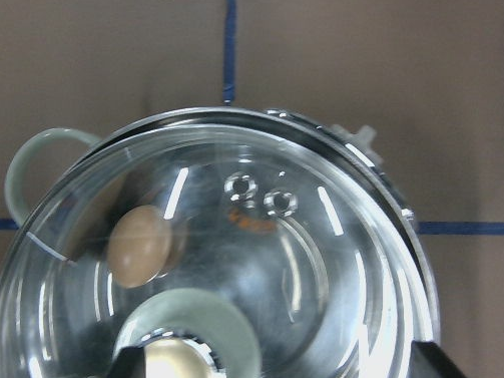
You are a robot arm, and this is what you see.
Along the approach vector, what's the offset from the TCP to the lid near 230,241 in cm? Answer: The approach-axis offset between the TCP and the lid near 230,241 is 17.9 centimeters.
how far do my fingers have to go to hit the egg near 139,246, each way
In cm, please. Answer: The fingertips will meet the egg near 139,246 after a gripper-frame move of 8.2 centimeters to the left, 0.5 centimeters up and 15.9 centimeters forward.
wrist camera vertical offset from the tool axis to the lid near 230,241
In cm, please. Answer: For the arm to point straight at the lid near 230,241, its up/down shift in the gripper's own frame is 0.4 centimeters up.
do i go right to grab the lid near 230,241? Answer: no
